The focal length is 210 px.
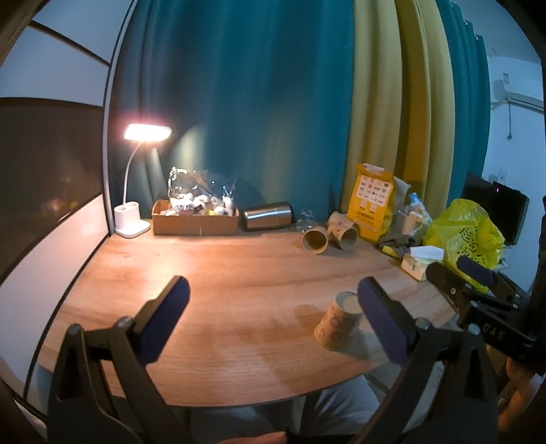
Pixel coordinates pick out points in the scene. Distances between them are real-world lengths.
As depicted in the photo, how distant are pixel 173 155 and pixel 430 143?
3.383 ft

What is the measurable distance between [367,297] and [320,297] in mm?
338

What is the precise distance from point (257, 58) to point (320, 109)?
10.85 inches

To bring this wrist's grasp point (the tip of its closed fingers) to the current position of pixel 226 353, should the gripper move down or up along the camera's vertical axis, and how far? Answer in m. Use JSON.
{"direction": "down", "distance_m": 0.157}

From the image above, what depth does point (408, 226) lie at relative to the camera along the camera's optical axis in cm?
62.1

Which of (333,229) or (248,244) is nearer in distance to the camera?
(248,244)

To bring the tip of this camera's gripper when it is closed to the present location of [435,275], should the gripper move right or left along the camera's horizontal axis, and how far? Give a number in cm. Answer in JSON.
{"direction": "right", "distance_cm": 14.3}

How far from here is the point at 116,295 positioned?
11.95 inches

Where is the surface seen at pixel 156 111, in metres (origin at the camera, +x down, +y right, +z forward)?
(-0.330, -0.342, 0.486)

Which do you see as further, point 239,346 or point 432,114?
point 432,114

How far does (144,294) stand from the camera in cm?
33.1

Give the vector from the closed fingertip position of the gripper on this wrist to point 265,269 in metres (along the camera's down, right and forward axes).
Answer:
(0.074, -0.016, 0.352)

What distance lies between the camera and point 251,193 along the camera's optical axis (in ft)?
2.38

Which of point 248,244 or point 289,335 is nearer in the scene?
point 289,335

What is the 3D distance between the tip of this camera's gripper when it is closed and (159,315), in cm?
7.4

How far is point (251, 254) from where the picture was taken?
0.54 metres

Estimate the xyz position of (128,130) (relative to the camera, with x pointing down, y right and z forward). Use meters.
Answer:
(-0.213, -0.331, 0.363)

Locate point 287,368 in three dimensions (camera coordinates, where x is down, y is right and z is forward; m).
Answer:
(0.210, 0.022, 0.250)

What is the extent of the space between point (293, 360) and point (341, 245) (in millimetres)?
430

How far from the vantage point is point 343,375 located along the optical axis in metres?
0.24

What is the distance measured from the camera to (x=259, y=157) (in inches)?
26.52

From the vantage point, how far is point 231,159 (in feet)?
2.12

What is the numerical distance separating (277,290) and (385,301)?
1.158 feet

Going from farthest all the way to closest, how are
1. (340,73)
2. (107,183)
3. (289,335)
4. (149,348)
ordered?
(340,73) → (107,183) → (289,335) → (149,348)

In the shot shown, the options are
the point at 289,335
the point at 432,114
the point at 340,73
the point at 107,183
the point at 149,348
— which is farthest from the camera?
the point at 432,114

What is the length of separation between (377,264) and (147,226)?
69.7 centimetres

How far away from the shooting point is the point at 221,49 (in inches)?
18.05
